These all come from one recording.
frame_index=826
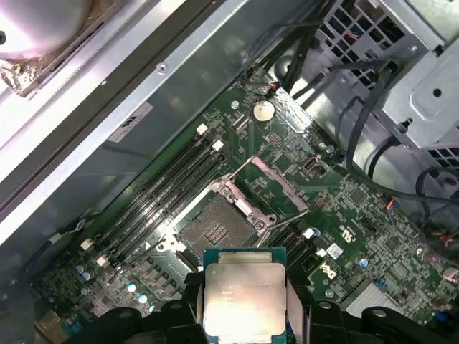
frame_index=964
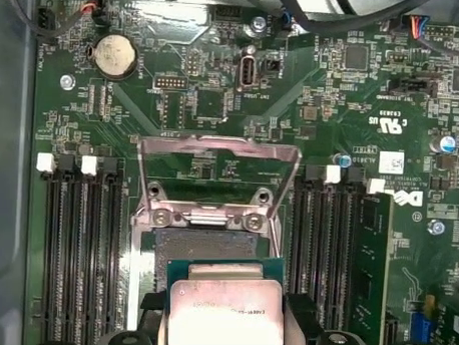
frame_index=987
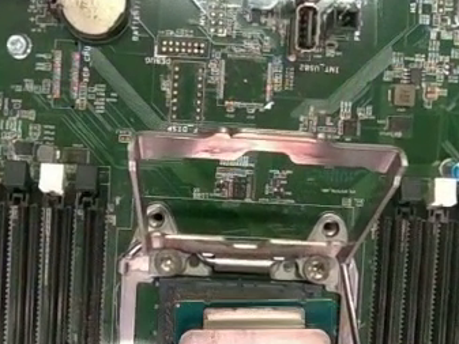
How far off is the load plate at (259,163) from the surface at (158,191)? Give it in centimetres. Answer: 3.4
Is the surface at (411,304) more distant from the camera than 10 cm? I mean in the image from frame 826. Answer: Yes.
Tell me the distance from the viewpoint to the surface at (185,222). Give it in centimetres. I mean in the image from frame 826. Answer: 27.3
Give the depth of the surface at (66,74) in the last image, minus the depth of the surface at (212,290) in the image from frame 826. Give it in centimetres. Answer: 2.7
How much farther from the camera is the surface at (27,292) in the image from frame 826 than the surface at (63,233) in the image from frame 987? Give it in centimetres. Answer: 6.0
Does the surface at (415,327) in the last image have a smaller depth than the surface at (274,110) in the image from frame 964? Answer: Yes.
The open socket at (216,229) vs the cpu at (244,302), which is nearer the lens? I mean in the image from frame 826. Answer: cpu
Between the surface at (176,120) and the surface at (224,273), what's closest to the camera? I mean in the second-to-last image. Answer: surface at (224,273)
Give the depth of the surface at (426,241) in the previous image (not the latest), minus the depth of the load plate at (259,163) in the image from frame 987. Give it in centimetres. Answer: 4.3
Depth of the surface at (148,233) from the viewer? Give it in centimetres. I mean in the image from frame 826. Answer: 27.2
